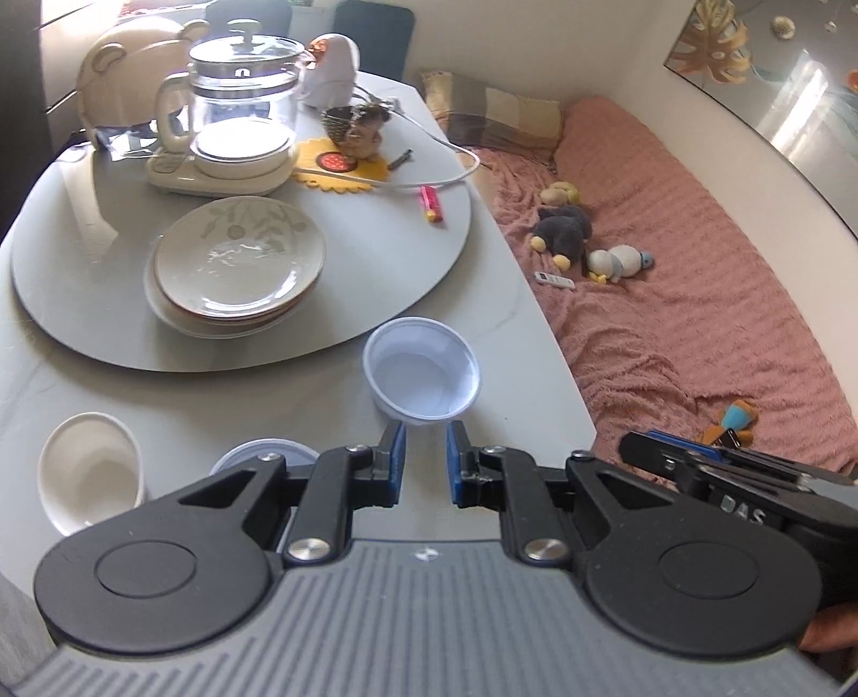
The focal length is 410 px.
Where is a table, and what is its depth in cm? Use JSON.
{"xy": [542, 375], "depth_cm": 50.3}
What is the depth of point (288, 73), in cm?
40.4
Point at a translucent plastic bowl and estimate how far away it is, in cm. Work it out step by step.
Pixel: (421, 370)
Opposite edges: (415, 316), (428, 425)
Size in pixels = √((428 − 415)² + (425 − 316)²) = 110 px
Physical size ≈ 11.6 cm
Depth = focal length × physical size / size in pixels = 410 × 11.6 / 110 = 43.2 cm
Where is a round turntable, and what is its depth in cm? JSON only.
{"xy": [375, 299], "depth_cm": 46.5}
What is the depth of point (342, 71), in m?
0.67
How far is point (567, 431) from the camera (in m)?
0.46
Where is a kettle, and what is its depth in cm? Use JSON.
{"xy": [235, 115], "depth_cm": 43.4}
